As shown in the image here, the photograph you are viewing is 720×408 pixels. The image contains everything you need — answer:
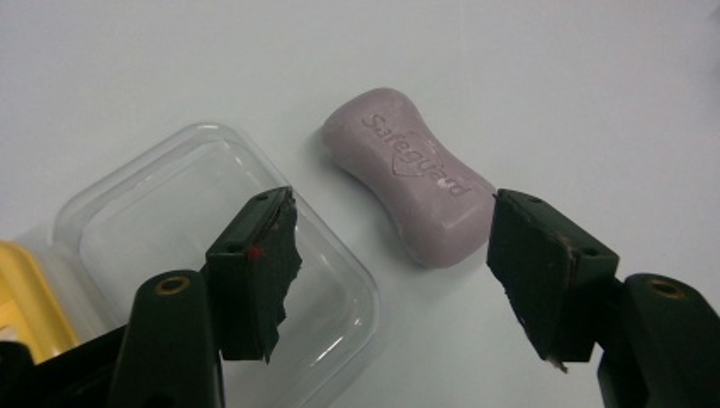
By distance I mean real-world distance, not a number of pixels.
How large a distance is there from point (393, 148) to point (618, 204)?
0.428ft

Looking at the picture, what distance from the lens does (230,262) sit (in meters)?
0.071

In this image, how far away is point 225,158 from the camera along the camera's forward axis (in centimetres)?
19.1

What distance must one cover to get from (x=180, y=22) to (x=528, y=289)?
0.242 metres

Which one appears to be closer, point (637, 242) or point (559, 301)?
point (559, 301)

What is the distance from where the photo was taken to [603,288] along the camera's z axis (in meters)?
0.070

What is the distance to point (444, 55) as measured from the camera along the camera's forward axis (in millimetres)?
227

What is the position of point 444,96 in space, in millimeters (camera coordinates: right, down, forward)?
(50, -63, 215)

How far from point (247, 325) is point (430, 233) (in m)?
0.097

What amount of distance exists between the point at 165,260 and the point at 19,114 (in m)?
0.119

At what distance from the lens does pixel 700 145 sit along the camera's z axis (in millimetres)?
214

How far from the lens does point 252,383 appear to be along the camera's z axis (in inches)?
6.03

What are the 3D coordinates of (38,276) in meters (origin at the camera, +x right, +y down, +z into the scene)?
(-0.118, 0.027, 0.134)

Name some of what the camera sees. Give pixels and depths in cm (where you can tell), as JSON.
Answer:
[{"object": "clear plastic lid", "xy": [158, 220]}, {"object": "yellow soap dish", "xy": [22, 294], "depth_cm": 12.8}]

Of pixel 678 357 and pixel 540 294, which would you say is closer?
pixel 678 357

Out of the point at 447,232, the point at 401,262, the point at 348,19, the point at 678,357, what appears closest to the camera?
the point at 678,357

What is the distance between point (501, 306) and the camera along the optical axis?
0.171 metres

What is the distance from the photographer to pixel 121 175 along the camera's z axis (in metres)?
0.183
